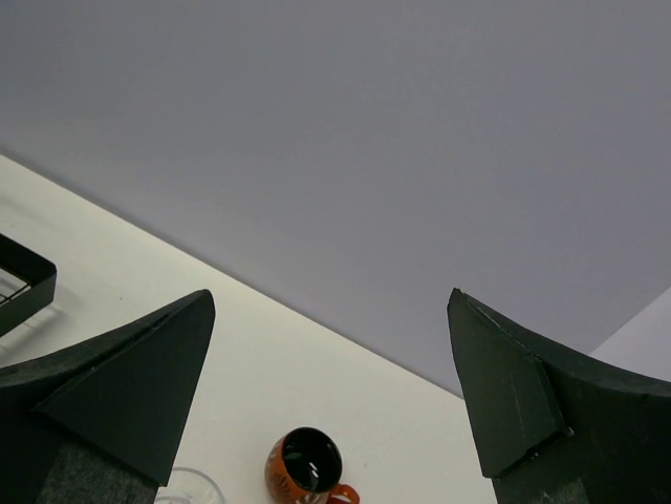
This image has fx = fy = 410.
Of the two, the point at (135,457) and the point at (386,102), which one is farther back? -> The point at (386,102) is the farther one.
Is the separation between the point at (68,377) and the camera under 4.3 cm? True or false? -> False
I need to know if the point at (329,214) is closer than 34 cm to the camera. True or false? -> False
What is the Euclidean distance between the point at (329,214) and the point at (135,457)? No need to be exact. -> My estimate is 52 cm.
What's the depth to the point at (163,471)? No need to be exact. -> Approximately 11 cm.
Is the separation between the point at (455,398) and the camera under 40 cm? True or false? -> False
Roughly how far is the point at (455,398) from the point at (386,102) in the actual scene? No need to be exact. -> That's roughly 51 cm.
